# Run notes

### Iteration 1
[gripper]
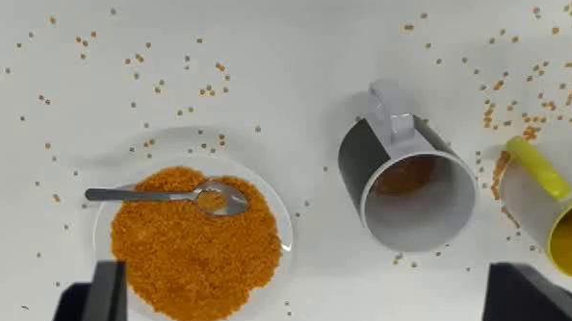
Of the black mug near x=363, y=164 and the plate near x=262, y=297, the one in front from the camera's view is the black mug.
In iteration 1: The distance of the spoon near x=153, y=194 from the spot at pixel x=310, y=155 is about 144 millimetres.

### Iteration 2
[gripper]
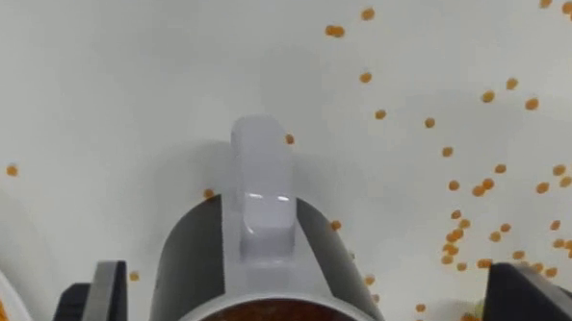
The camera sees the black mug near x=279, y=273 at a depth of 204 millimetres.
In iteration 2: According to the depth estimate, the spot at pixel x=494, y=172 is 298 millimetres from the camera.
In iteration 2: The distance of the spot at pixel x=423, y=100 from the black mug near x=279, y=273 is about 116 millimetres.
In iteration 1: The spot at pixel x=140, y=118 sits 566 millimetres from the camera.
